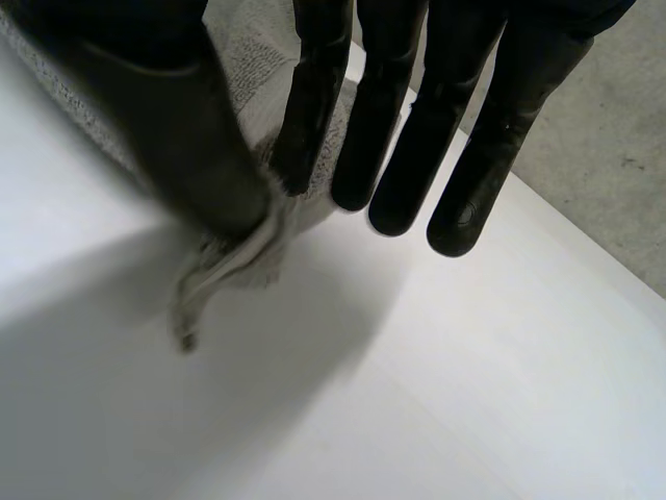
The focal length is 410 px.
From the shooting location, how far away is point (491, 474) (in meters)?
0.178

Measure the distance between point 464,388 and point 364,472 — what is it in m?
0.074

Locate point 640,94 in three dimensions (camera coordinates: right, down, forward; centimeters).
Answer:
(40.1, -19.6, 52.3)

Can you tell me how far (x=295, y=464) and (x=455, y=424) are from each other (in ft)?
0.268

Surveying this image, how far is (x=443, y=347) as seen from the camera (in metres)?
0.208

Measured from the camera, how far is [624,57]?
1.698 ft

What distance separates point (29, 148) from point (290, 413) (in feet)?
0.450

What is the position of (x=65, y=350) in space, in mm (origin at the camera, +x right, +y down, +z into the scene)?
(-79, 31, 122)

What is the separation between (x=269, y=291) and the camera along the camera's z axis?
170 millimetres

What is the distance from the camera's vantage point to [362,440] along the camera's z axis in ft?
0.510

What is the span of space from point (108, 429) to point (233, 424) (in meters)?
0.037

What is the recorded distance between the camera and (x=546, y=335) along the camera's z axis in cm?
27.6

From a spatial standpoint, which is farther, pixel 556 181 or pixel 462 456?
pixel 556 181

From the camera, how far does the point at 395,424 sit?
16.7 cm

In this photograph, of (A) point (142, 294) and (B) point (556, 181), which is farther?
(B) point (556, 181)

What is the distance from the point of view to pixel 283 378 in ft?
0.501

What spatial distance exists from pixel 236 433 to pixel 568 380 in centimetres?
21.6

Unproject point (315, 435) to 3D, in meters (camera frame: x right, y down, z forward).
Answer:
(-0.005, 0.068, 0.147)

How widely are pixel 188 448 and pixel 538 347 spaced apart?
0.731ft

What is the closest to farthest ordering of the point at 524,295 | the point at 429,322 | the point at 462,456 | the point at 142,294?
the point at 142,294, the point at 462,456, the point at 429,322, the point at 524,295

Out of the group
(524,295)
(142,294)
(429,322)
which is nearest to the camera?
(142,294)

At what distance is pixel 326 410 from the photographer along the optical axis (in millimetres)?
154

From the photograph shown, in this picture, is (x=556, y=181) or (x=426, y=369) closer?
(x=426, y=369)
